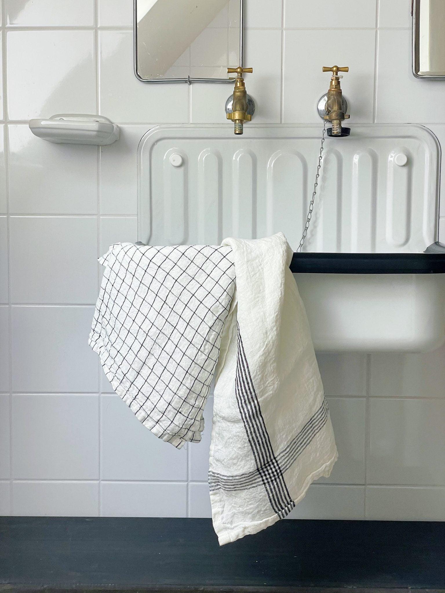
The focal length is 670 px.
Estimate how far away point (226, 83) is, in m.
1.123
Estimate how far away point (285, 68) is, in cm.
112.1
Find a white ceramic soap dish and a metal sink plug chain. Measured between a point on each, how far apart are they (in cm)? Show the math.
White ceramic soap dish: at (75, 128), depth ≈ 106.0 cm
Metal sink plug chain: at (313, 192), depth ≈ 111.5 cm
Gap across the image ≈ 39.4 cm
Depth gap = 111.5 - 106.0 = 5.5 cm
Total distance = sqrt(gap across the image^2 + depth gap^2) = sqrt(39.4^2 + 5.5^2) = 39.8 cm
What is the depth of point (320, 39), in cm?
111.3
